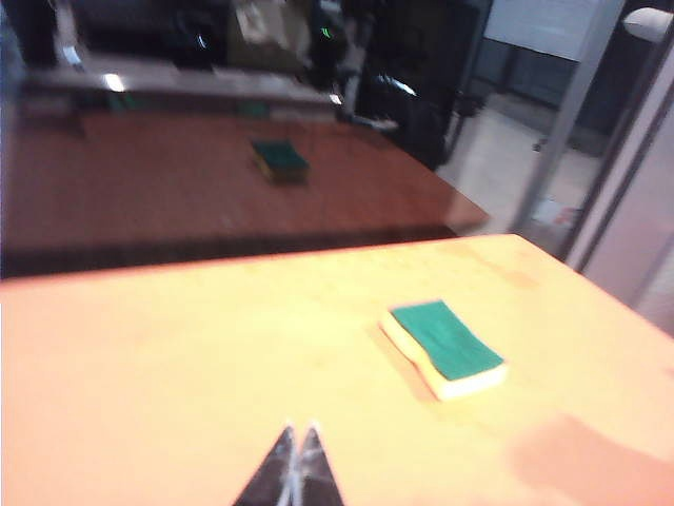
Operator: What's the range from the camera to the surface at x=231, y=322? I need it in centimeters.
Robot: 45.3 cm
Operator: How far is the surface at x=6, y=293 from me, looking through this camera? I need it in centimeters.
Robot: 43.0 cm
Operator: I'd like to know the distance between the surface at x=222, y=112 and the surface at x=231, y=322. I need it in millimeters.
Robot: 694 mm
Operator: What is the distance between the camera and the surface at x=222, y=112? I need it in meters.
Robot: 1.021 m
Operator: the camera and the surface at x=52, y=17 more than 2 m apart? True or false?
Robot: false
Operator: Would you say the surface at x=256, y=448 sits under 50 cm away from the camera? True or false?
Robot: true
